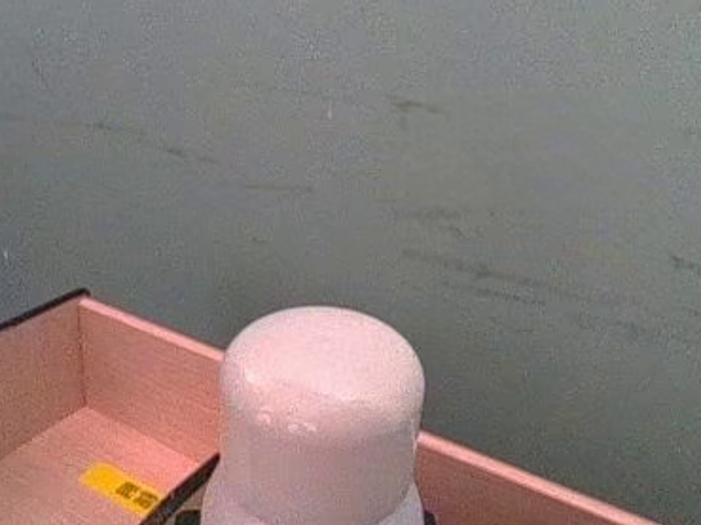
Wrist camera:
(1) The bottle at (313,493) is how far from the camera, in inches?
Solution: It's roughly 4.4 inches from the lens.
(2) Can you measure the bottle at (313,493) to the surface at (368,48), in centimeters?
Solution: ~21.9 centimeters
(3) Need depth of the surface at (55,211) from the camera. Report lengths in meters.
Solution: 0.430 meters or so.
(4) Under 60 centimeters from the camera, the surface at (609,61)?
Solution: yes
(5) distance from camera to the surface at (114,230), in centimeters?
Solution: I'd say 40.7 centimeters.
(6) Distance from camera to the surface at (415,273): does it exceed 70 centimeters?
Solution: no
